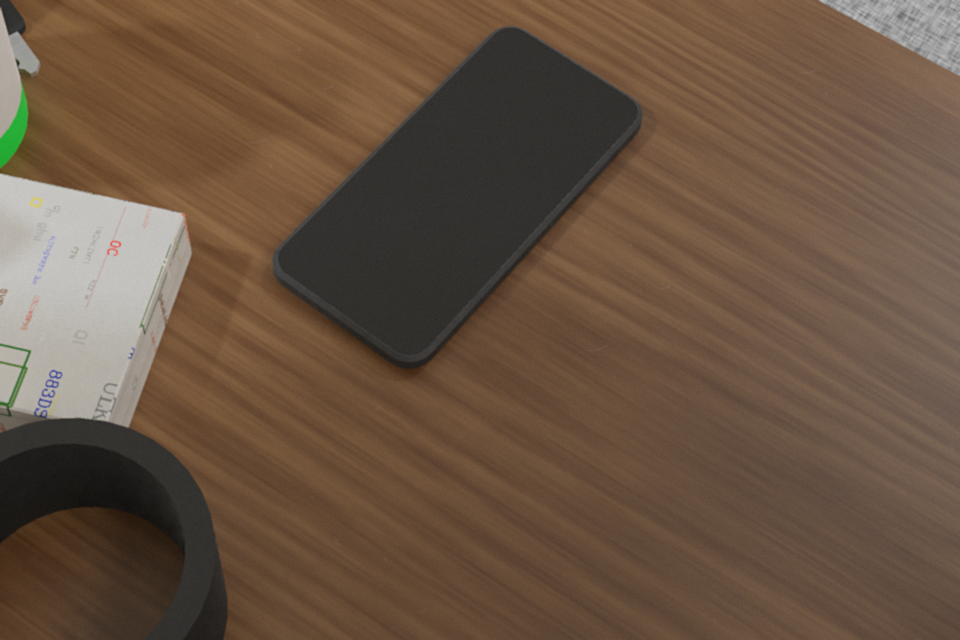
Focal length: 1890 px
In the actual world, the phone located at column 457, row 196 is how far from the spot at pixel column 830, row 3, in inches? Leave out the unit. 40.3
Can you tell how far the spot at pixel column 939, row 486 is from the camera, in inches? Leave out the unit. 25.5
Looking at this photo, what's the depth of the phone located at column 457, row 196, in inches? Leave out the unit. 27.1
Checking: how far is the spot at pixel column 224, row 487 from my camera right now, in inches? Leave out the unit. 25.1
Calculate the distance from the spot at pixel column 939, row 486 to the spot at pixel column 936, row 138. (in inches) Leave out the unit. 5.8
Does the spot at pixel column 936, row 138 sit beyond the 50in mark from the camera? nope
